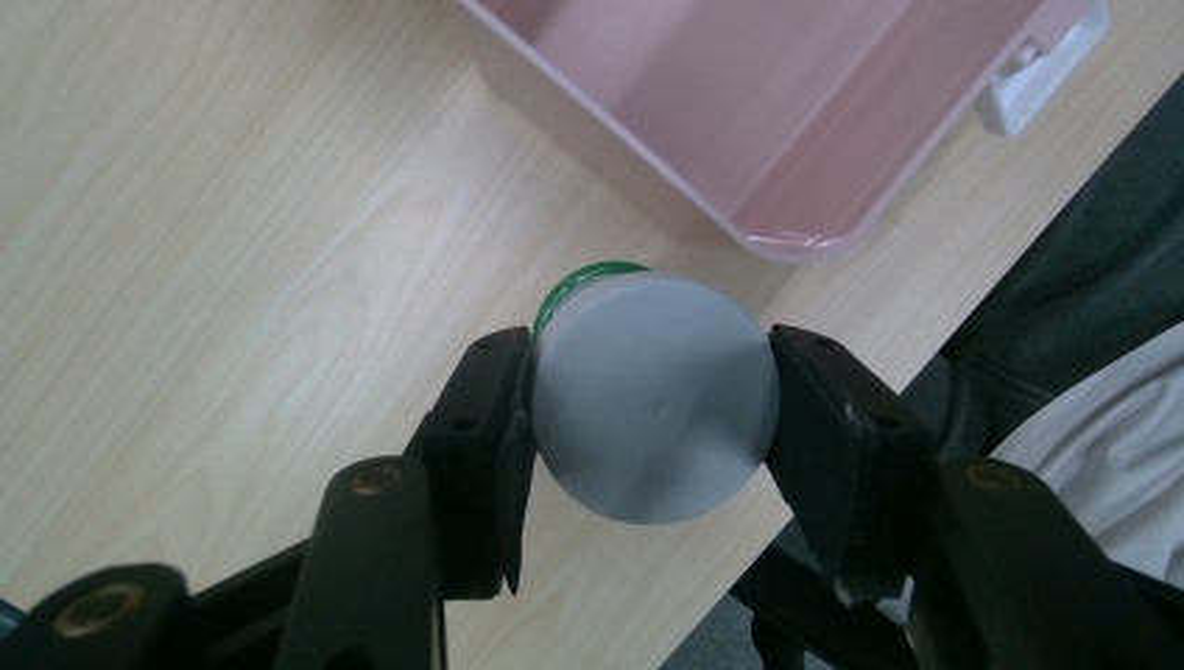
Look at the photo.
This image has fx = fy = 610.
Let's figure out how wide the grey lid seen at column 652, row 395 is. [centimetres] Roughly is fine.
4cm

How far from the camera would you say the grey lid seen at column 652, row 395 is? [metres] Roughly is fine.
0.09m

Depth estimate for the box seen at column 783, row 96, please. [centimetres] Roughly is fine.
28cm

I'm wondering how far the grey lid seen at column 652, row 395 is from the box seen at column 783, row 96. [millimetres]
241mm

